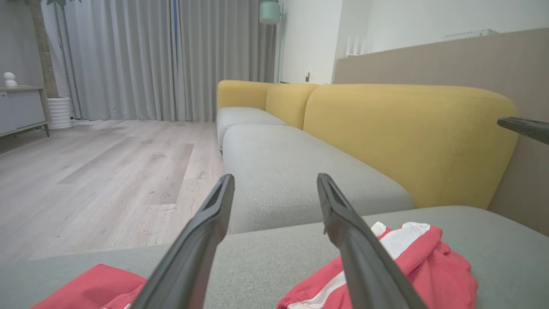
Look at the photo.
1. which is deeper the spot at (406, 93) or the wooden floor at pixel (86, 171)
the wooden floor at pixel (86, 171)
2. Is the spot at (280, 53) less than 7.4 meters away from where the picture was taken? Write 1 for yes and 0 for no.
1
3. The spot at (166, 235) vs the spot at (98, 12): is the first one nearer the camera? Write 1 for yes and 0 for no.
1
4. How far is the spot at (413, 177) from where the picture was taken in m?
0.717 meters
